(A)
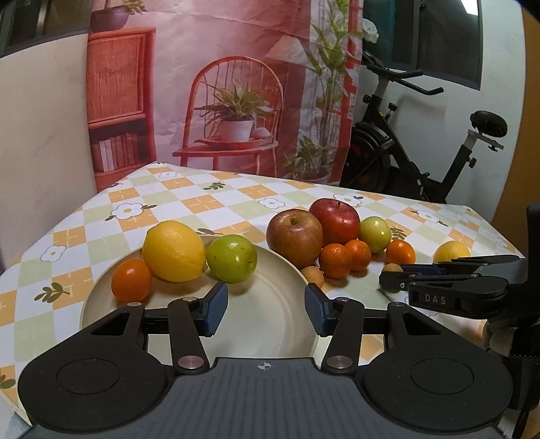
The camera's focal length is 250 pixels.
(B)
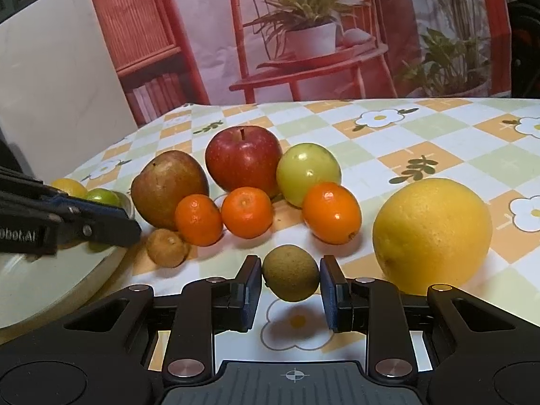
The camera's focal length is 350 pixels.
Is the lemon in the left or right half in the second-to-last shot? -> Left.
